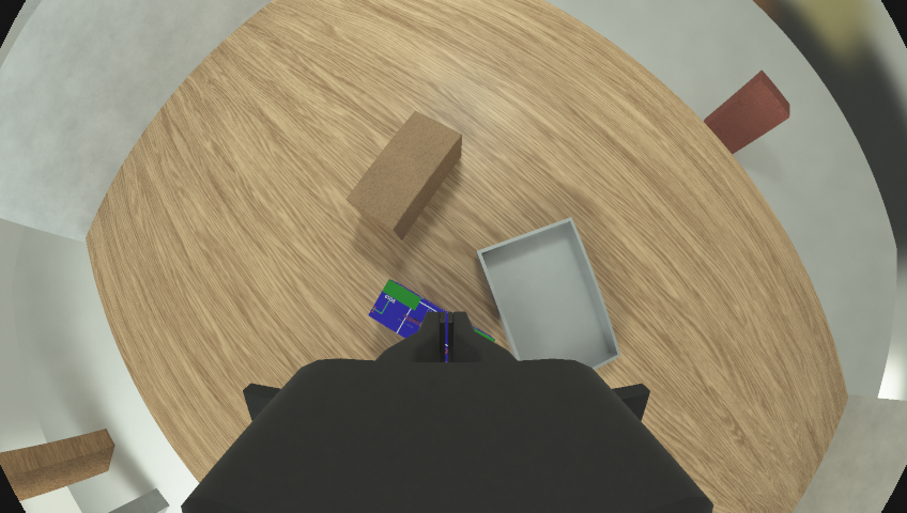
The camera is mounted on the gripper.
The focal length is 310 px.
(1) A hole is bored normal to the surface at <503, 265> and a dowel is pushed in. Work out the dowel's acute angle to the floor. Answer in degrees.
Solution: 90
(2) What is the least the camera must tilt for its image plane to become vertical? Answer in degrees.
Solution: 81
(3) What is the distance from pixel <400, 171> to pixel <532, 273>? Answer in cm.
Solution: 17.2
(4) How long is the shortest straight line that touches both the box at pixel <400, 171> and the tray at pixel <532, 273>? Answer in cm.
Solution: 7.5
